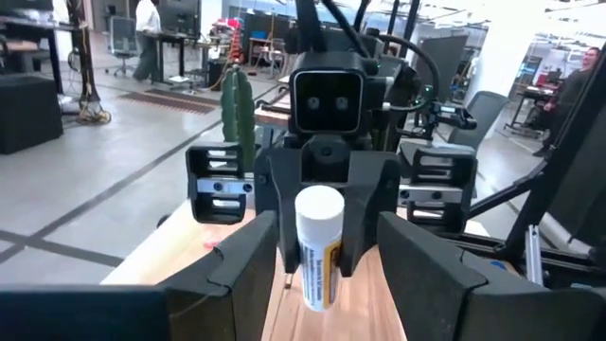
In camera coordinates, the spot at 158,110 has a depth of 4.45 metres.
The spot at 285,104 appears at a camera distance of 2.14 metres.
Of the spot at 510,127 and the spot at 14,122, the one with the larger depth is the spot at 510,127.
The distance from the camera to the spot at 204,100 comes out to 5.13 metres.
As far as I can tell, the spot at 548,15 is 4.78 metres from the camera.
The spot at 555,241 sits 2.71 metres from the camera.
